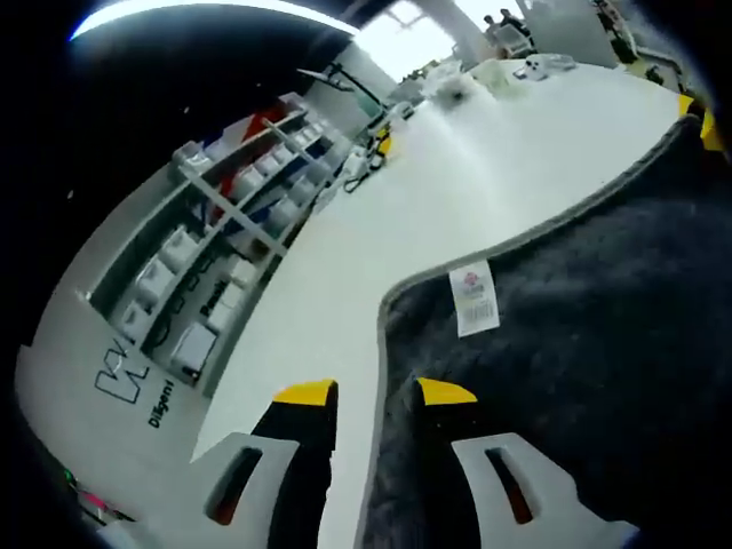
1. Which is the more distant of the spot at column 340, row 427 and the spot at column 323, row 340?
spot at column 323, row 340
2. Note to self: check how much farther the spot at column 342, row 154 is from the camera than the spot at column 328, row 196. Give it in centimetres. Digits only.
306.7
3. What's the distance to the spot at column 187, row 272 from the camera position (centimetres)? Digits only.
198.4
